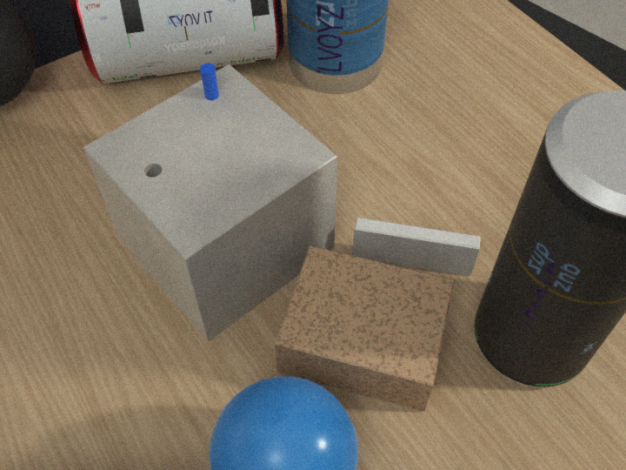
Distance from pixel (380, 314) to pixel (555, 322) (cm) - 7 cm
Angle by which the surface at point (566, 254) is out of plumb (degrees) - 0°
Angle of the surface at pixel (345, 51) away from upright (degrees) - 0°
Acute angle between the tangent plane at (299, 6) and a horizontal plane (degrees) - 90°
